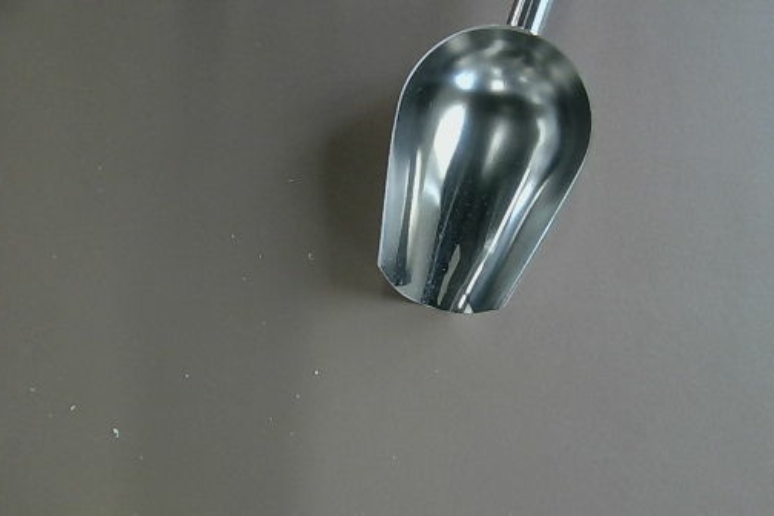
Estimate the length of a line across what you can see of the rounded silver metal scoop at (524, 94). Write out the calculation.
Physical size ≈ 8.8 cm
Edges: (409, 76), (588, 105)
Size in the image = √((588 - 409)² + (105 - 76)²) = 181 px
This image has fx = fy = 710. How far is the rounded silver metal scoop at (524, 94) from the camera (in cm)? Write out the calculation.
Distance from the camera = focal length · physical size / size in the image = 710 · 8.8 / 181 = 34.5 cm
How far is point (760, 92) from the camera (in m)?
0.39
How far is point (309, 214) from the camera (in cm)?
38.7
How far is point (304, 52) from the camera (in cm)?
39.1
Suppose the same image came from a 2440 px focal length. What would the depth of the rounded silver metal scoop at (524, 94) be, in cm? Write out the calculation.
Distance from the camera = focal length · physical size / size in the image = 2440 · 8.8 / 181 = 118.6 cm
